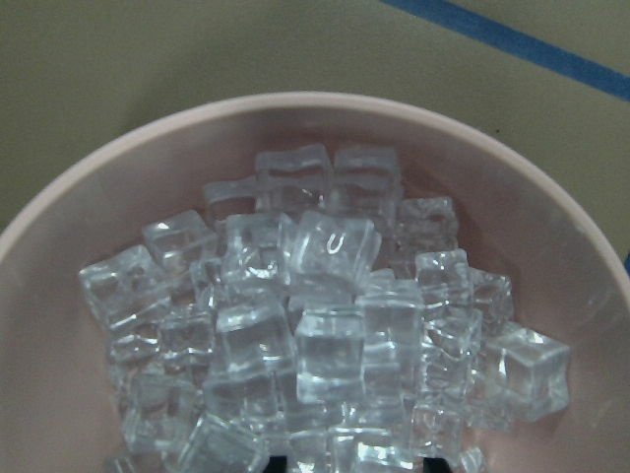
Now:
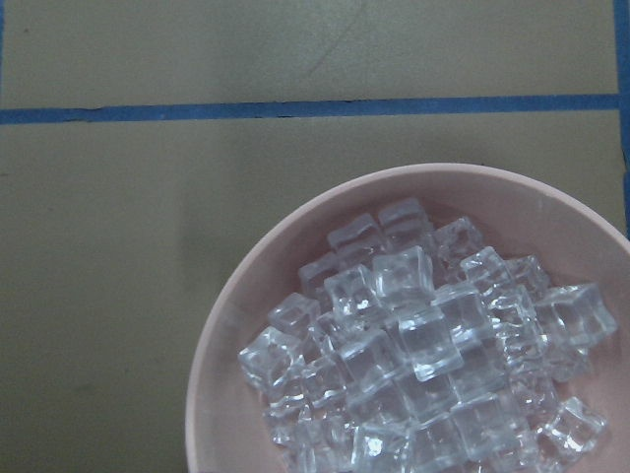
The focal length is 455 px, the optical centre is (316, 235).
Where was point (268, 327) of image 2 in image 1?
[138, 245]
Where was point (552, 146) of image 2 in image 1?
[590, 140]
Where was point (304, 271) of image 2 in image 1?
[211, 189]
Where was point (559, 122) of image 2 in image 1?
[613, 113]
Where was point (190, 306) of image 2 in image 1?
[61, 172]
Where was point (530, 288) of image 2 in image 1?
[487, 316]
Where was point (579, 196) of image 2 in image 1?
[589, 214]
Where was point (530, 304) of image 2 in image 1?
[477, 337]
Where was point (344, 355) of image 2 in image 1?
[222, 320]
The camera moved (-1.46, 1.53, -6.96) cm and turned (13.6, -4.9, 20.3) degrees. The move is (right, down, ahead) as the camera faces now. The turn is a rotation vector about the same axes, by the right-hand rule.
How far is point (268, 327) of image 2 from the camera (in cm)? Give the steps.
In image 1: (138, 245)
Lens distortion: small
Corrected for the turn = (138, 245) rotated by (-13.6, 4.9, -20.3) degrees = (207, 408)
Parallax in y = 408 - 327 = 81 px
Pixels from centre = 408 - 235 = 173 px
Depth = (focal length * move down - pixels from centre * move ahead) / parallax = (455 * 1.53 - 173 * (-6.96)) / 81 = (696.15 - (-1204.08)) / 81 = 1900.23 / 81 = 23.5 cm
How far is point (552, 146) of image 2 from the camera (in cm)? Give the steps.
In image 1: (590, 140)
Lens distortion: small
Corrected for the turn = (590, 140) rotated by (-13.6, 4.9, -20.3) degrees = (598, 149)
Parallax in x = 598 - 552 = 46 px
Pixels from centre = 598 - 316 = 282 px
Depth = (focal length * move right - pixels from centre * move ahead) / parallax = (455 * (-1.46) - 282 * (-6.96)) / 46 = (-664.3 - (-1962.72)) / 46 = 1298.42 / 46 = 28.2 cm
